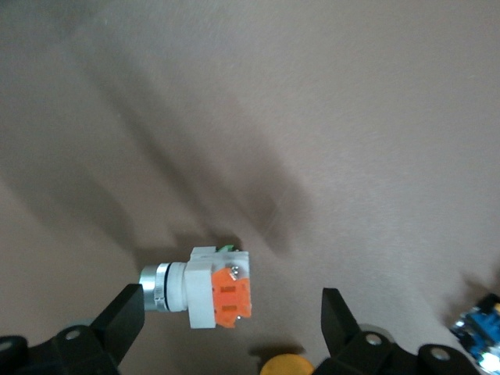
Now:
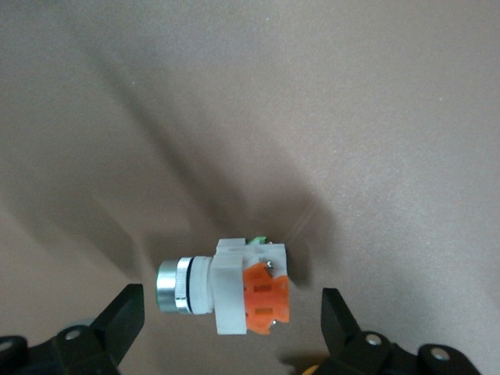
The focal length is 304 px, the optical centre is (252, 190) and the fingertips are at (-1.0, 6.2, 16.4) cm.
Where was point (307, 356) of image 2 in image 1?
[270, 347]
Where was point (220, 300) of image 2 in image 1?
[193, 299]
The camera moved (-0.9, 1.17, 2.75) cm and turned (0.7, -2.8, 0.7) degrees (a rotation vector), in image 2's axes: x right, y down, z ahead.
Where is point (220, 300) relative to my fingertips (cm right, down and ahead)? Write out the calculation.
Same point in image 1: (193, 299)
Lens distortion: small
Without the rotation = (193, 299) rotated by (-0.7, 2.8, -0.7) degrees = (209, 303)
Disparity in x = 209 - 220 = -11 px
Pixels from centre = 209 - 252 = -43 px
Depth = (focal length · move right - pixels from centre · move ahead) / disparity = (304 · (-0.9) - (-43) · 2.75) / (-11) = (-273.6 - (-118.25)) / (-11) = -155.35 / (-11) = 14.1 cm
Right of the camera = (x - centre x) · depth / focal length = (220 - 252) · 14.1 / 304 = -1.5 cm
Down from the camera = (y - centre y) · depth / focal length = (300 - 190) · 14.1 / 304 = 5.1 cm
From the fingertips = (right, down, depth) - fingertips = (-1.5, 5.1, 14.1) - (-1.0, 6.2, 16.4) = (-0.5, -1.1, -2.3) cm
Between the fingers? maybe
